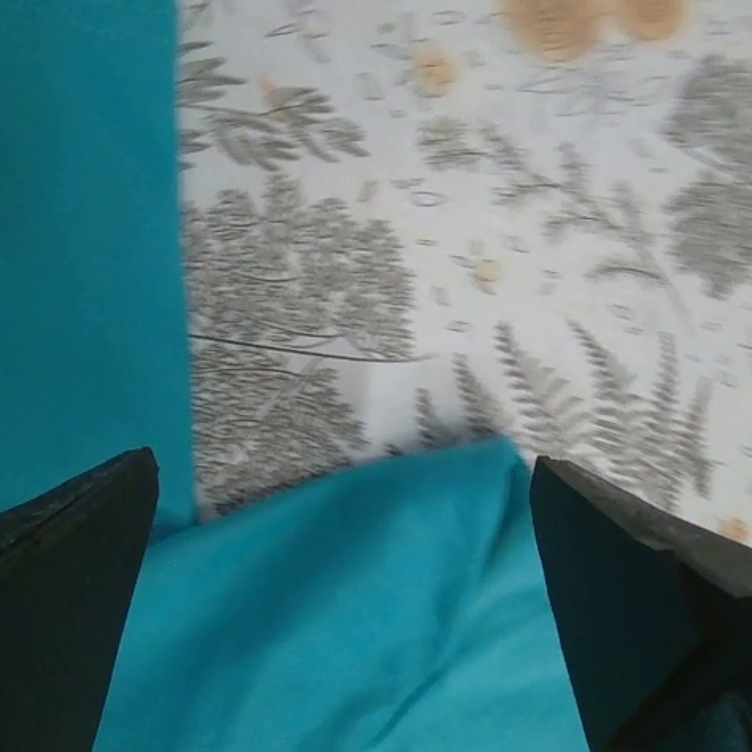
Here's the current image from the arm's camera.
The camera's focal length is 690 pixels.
Q: The cloth at [341, 636] closer than 150 mm to the fingertips? Return a boolean.
A: true
